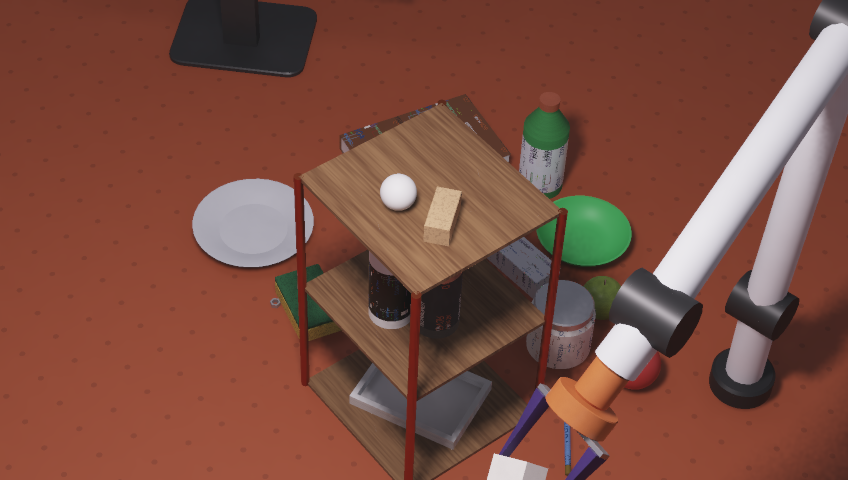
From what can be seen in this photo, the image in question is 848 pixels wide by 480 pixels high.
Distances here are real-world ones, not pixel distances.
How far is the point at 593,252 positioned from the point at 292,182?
1.526 feet

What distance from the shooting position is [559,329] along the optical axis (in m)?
2.259

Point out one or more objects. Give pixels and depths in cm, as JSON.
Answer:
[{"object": "box", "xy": [442, 216], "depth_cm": 192.3}, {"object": "ball", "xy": [398, 192], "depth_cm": 193.4}]

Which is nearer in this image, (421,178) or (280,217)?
(421,178)

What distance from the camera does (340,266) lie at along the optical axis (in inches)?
85.31

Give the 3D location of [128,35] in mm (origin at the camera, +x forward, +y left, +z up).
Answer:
(2761, 483, 334)

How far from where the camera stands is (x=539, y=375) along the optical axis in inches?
86.44

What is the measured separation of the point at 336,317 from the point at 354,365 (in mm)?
213

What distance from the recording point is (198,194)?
252.5 cm

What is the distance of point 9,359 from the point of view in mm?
2305

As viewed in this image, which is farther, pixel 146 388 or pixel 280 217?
pixel 280 217

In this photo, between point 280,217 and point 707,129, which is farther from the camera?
point 707,129

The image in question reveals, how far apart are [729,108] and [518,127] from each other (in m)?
0.343

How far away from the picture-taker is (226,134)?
261.2cm

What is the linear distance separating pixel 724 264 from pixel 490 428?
46.4cm

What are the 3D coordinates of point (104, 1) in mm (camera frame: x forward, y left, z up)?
(2816, 532, 397)

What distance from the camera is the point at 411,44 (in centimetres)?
276.7

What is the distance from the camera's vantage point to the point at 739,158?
1.783 m
